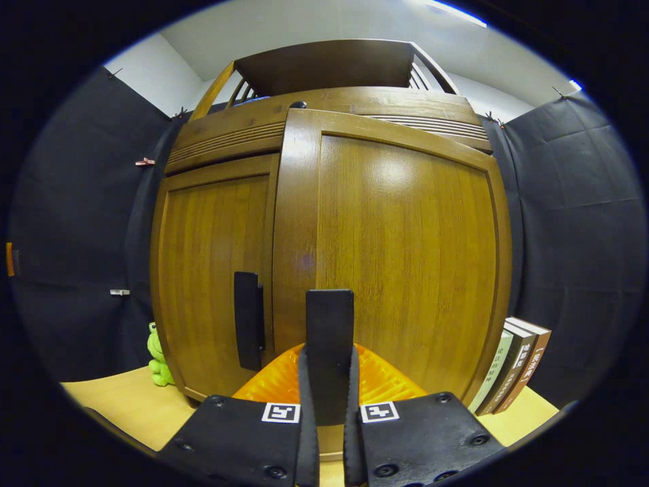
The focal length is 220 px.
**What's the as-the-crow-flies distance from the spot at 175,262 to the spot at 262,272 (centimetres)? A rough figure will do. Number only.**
17

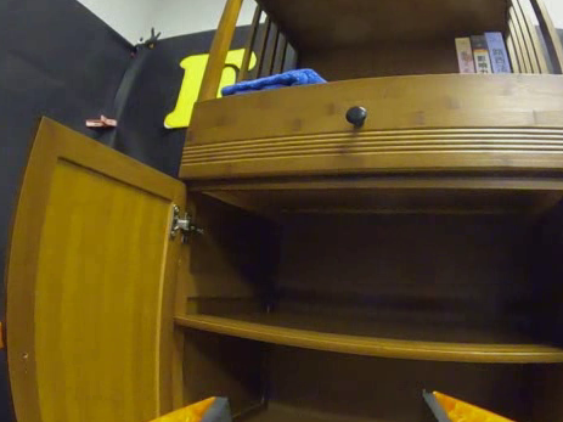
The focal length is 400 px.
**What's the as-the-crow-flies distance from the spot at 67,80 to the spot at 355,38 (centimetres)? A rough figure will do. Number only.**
87

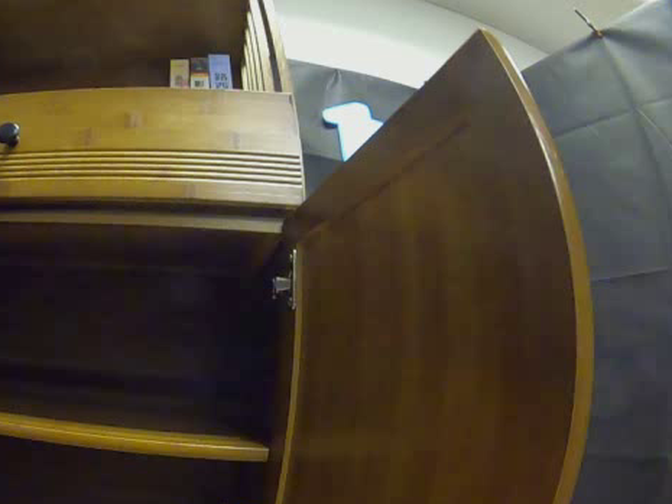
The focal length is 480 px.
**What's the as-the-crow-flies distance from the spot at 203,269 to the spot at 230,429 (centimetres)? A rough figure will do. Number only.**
29

